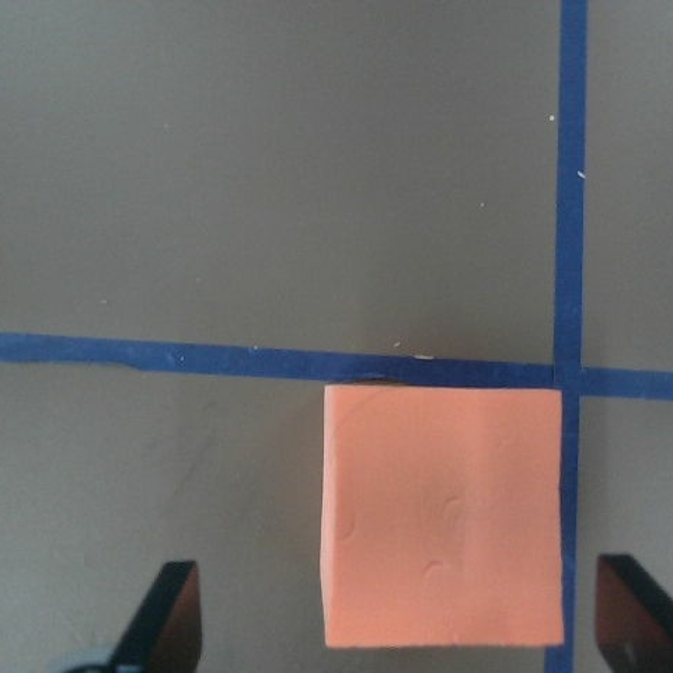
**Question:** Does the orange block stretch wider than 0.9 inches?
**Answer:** Yes.

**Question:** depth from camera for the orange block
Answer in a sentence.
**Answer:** I'd say 6.3 inches.

